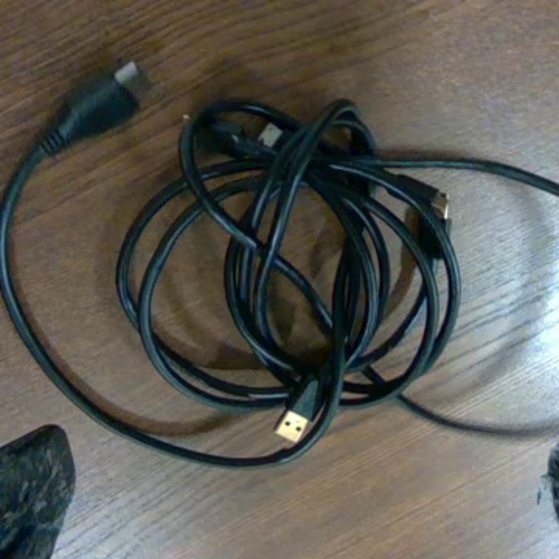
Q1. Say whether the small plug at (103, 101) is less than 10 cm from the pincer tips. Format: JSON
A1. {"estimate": false}

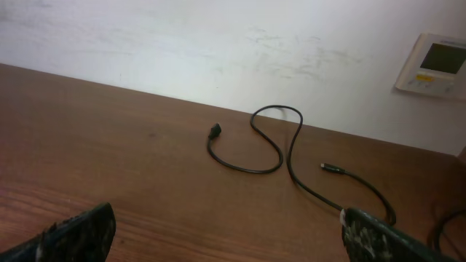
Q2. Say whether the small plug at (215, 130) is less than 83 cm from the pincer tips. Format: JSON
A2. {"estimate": true}

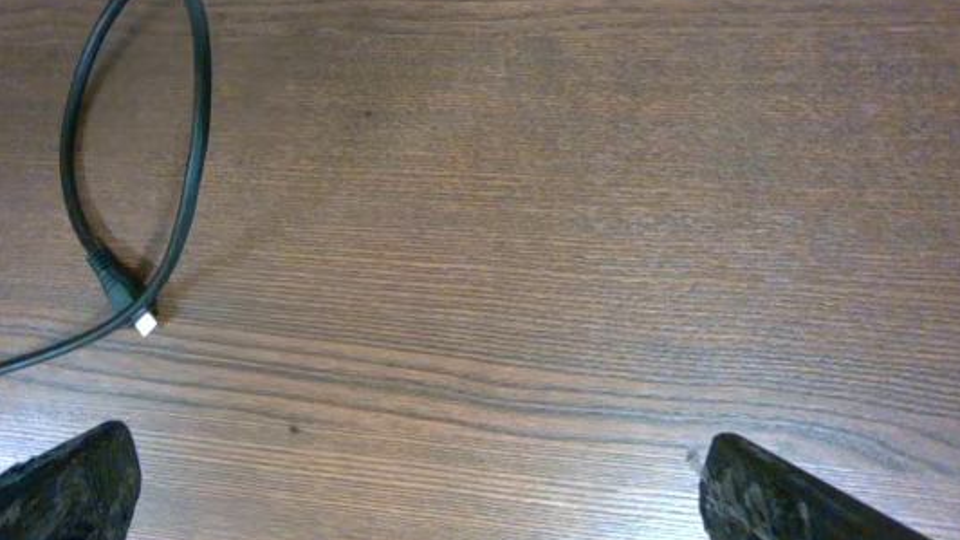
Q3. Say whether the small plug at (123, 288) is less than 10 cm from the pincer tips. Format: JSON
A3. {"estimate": false}

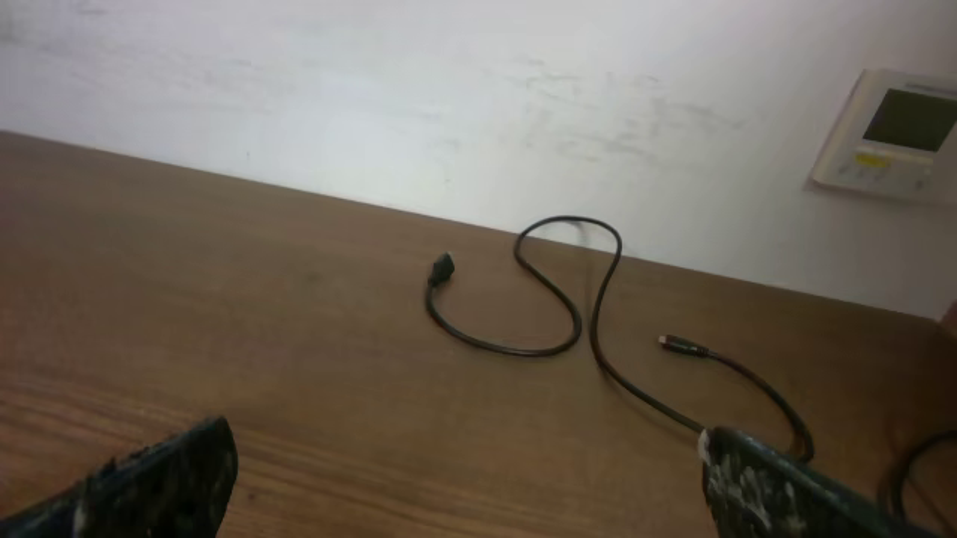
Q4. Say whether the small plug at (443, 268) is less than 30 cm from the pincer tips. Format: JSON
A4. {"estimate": false}

